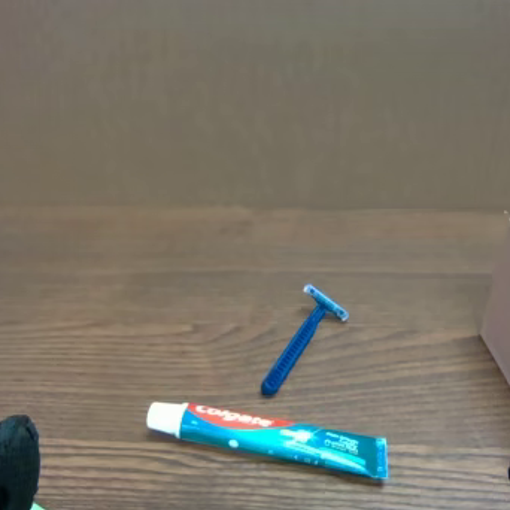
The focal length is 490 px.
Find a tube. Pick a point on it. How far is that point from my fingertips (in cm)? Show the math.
Where the fingertips would meet: pixel (275, 441), depth ~ 9.5 cm
Tube: pixel (309, 445), depth ~ 27.8 cm
Forward = object depth - fingertip depth = 27.8 - 9.5 = 18.3 cm
Right of the fingertips ~ 1.8 cm
Down from the fingertips ~ 6.7 cm
Total distance = sqrt(forward**2 + right**2 + down**2) = sqrt(18.3**2 + 1.8**2 + 6.7**2) = 19.6 cm
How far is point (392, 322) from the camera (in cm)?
40.5
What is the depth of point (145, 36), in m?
0.518
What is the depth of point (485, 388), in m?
0.338
